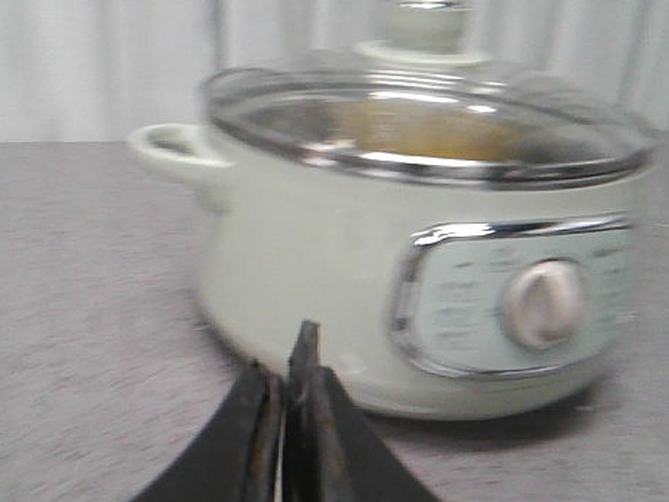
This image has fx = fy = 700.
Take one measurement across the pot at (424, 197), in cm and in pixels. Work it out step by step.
Physical span ~ 26.1 cm
Opposite edges: (205, 316), (643, 124)
Apparent span = sqrt((643 - 205)**2 + (316 - 124)**2) = 478 px
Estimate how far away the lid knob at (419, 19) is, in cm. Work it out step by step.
Physical span ~ 4.0 cm
Opposite edges: (386, 16), (464, 25)
Apparent span = sqrt((464 - 386)**2 + (25 - 16)**2) = 79 px
Distance = focal length * physical span / apparent span = 700 * 4.0 / 79 = 35.4 cm
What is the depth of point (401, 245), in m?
0.294
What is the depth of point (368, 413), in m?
0.357
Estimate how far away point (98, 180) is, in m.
0.660
